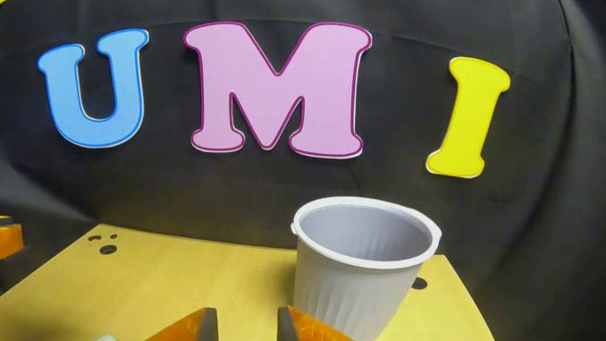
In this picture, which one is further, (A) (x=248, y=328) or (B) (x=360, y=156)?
(B) (x=360, y=156)

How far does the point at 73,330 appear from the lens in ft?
1.14

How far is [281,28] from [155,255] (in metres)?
0.72

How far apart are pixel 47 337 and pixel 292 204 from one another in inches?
26.37

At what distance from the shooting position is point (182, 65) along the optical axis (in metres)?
0.52

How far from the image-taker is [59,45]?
0.45 meters

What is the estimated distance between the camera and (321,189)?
656mm

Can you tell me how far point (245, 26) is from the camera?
19.04 inches

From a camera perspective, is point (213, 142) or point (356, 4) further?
point (213, 142)

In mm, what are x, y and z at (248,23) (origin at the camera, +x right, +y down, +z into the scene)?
(-90, -325, 483)

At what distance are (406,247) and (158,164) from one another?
0.59 meters

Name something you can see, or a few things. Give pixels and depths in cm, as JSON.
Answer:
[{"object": "desktop", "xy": [172, 289], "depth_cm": 55.6}, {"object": "garbage bin", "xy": [365, 262], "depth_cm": 33.1}]

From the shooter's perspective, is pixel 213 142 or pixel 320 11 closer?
pixel 320 11

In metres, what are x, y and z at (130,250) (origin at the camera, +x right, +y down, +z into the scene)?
(-0.494, 0.262, 0.689)

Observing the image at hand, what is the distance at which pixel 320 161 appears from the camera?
0.62m

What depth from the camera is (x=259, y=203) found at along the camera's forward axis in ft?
2.26

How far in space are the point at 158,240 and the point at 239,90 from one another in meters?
0.57

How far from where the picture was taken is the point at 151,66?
0.51 meters
